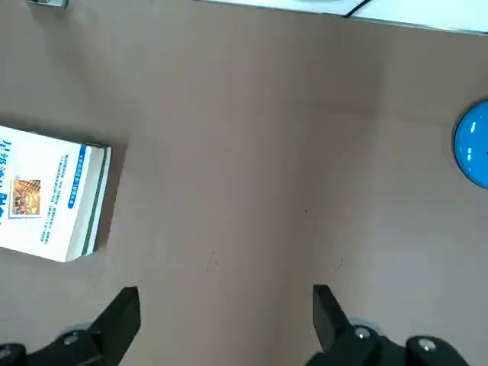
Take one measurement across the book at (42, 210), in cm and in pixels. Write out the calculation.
Physical size ≈ 16.7 cm
Edges: (34, 255), (56, 139)
Size in the image = √((56 − 34)² + (255 − 139)²) = 118 px
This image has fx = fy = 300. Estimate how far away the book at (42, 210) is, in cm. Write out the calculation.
Depth = focal length × physical size ÷ size in the image = 300 × 16.7 ÷ 118 = 42.5 cm
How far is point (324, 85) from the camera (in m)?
0.446
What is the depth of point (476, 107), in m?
0.423
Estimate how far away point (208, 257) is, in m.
0.452
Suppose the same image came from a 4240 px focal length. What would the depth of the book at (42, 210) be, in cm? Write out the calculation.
Depth = focal length × physical size ÷ size in the image = 4240 × 16.7 ÷ 118 = 600.1 cm
